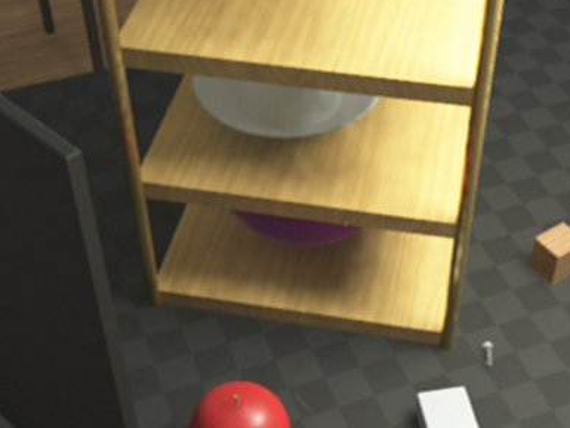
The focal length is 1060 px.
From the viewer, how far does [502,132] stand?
1.152 m

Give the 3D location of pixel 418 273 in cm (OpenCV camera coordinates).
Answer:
(12.4, 5.5, 97.7)

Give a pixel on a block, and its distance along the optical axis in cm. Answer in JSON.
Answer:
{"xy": [557, 253], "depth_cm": 96.1}

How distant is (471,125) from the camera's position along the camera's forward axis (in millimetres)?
758

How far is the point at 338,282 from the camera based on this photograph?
971mm

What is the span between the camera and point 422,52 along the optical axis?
77.4cm

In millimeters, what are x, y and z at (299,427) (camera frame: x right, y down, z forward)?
(12, 178, 877)

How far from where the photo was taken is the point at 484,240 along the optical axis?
1031mm

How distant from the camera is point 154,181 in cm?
87.7

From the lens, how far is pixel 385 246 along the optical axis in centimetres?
100.3

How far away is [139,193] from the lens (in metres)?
0.882
